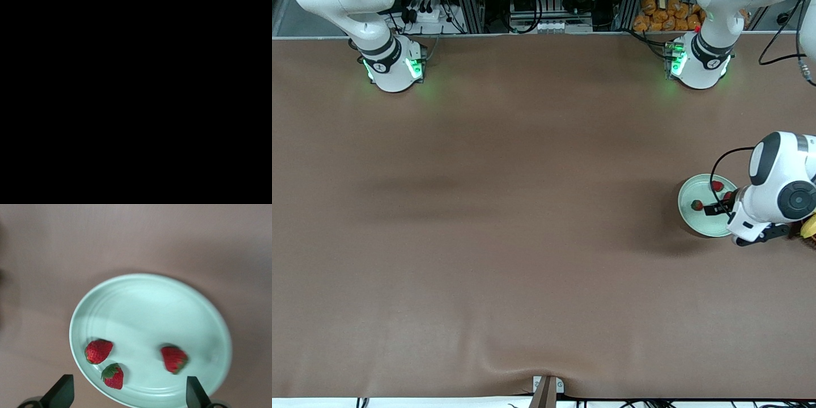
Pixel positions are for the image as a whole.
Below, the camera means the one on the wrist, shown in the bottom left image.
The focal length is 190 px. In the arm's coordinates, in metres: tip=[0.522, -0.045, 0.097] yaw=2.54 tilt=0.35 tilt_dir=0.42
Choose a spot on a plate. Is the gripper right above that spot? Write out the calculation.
Plate: at (200, 317)
Where the gripper would land: (147, 335)
Offset right in the picture: about 0.064 m
Offset up in the picture: about 0.031 m
Picture right, in the arm's axes = (cos(yaw), sin(yaw)) = (cos(2.54), sin(2.54)) = (-0.824, 0.566)
Picture up, in the arm's axes = (-sin(yaw), cos(yaw)) = (-0.566, -0.824)
Move = offset right * picture right + offset up * picture up = 0.064 * (-0.824, 0.566) + 0.031 * (-0.566, -0.824) = (-0.070, 0.011) m
Target = tip + move = (0.522, -0.045) + (-0.070, 0.011) = (0.452, -0.034) m
Length of the move = sqrt((-0.070)^2 + 0.011^2) = 0.071 m
Lined up (within 0.02 m)? 0.071 >= 0.02, so no
